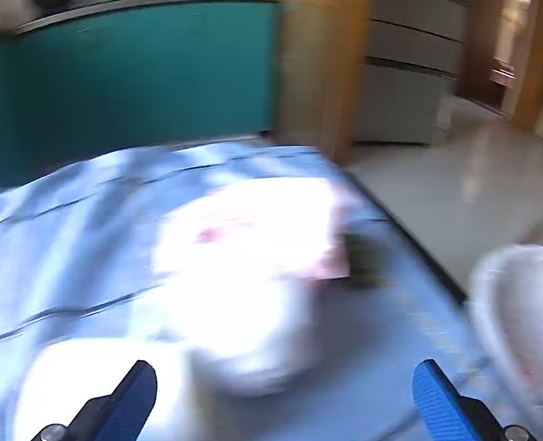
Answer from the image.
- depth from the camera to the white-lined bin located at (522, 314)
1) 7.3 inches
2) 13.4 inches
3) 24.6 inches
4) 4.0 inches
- 2
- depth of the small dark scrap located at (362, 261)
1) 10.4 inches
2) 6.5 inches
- 1
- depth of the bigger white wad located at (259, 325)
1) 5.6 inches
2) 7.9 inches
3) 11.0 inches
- 1
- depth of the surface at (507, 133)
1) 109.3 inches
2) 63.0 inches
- 1
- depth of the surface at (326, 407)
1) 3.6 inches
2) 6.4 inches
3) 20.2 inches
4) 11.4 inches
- 2
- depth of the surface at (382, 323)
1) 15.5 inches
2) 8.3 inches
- 2
